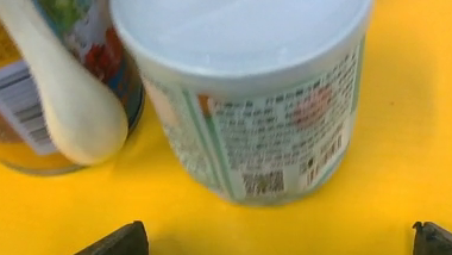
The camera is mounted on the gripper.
Along the camera's viewing axis, the pale-green can at pixel (x=249, y=53) is 10.4 cm out.
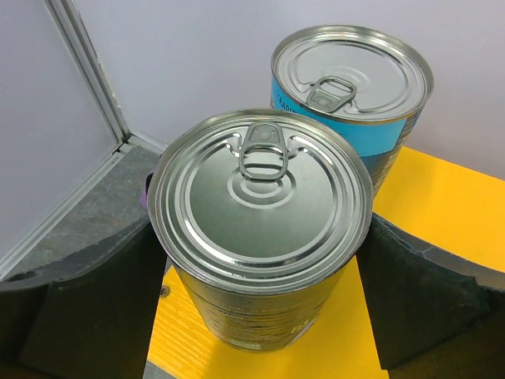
Along the camera's viewing axis, the blue-labelled can at pixel (x=353, y=88) is 16.7 cm out.
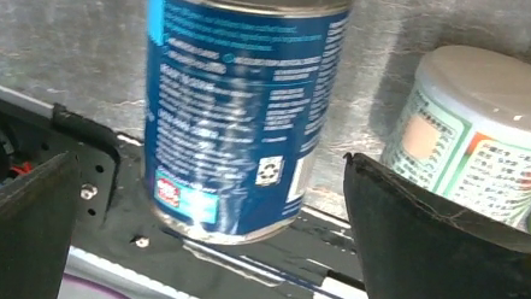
Along the camera's viewing axis, the pale-green can at pixel (x=476, y=134) is 17.6 cm out.
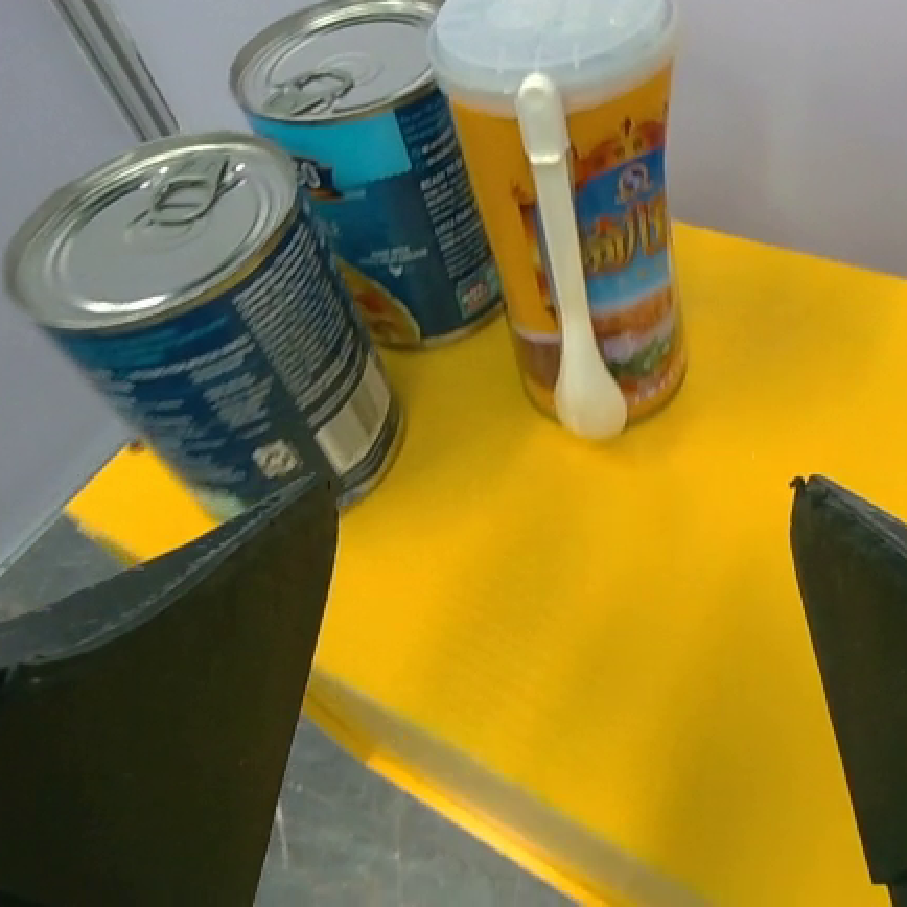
Along the camera's viewing axis, the tall can at pixel (x=400, y=207) is 28.3 cm out.
